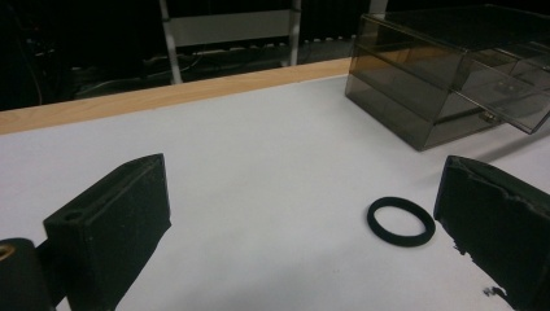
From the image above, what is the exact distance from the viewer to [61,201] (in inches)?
8.95

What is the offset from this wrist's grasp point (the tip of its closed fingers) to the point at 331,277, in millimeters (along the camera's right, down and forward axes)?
(28, 74, 73)

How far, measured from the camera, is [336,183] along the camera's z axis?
255 millimetres

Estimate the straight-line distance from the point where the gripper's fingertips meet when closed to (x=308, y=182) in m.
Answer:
0.144

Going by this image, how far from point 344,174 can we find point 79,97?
1822 millimetres

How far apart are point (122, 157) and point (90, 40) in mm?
1614

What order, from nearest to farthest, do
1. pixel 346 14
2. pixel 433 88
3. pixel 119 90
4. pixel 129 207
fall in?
pixel 129 207 → pixel 433 88 → pixel 119 90 → pixel 346 14

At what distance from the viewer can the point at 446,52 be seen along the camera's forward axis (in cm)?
24.0

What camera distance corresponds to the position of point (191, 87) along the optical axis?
425 millimetres

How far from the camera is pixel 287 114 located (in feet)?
1.116

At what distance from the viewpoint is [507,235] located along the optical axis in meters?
0.066

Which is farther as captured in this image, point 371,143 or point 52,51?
point 52,51

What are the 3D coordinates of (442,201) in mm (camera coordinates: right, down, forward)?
(51, 14, 85)

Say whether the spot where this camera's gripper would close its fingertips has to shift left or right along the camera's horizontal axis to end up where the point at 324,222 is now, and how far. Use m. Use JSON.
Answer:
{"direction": "right", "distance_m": 0.030}

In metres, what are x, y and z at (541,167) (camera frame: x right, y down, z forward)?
(0.268, 0.012, 0.281)

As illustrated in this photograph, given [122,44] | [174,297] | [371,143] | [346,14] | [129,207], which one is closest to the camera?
[129,207]

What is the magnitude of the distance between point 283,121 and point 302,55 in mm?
2089

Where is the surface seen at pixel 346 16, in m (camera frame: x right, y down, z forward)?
(0.636, -1.239, 2.481)

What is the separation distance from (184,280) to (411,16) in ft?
1.180

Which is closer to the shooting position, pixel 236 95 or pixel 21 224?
pixel 21 224

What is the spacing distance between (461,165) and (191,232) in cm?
18.2

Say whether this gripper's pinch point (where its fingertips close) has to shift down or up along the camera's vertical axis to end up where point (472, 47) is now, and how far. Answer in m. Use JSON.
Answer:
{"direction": "up", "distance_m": 0.098}

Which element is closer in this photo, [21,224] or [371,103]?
[21,224]

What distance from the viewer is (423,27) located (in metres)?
0.292

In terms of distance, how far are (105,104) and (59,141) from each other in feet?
0.347

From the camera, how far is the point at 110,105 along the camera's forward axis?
0.375 metres

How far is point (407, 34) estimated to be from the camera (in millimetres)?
270
